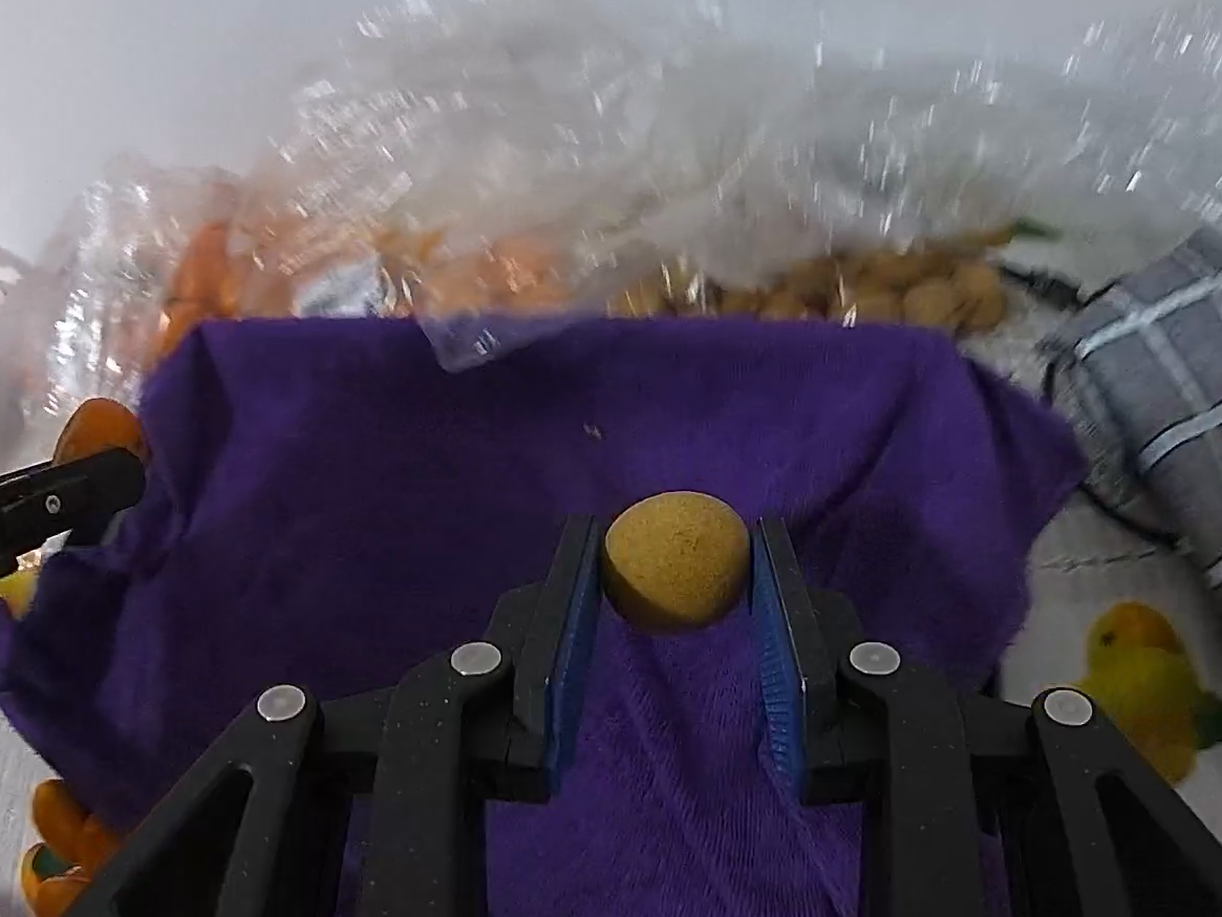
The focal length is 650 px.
from the camera's view, the grey checked cloth at (1165, 375) is, relative to the small round yellow fruit at (676, 555), on the right.
toward the grey checked cloth at (1165, 375), the camera-relative depth direction for the small round yellow fruit at (676, 555): farther
the on-screen vertical direction for getting the small round yellow fruit at (676, 555) to the grey checked cloth at (1165, 375) is up
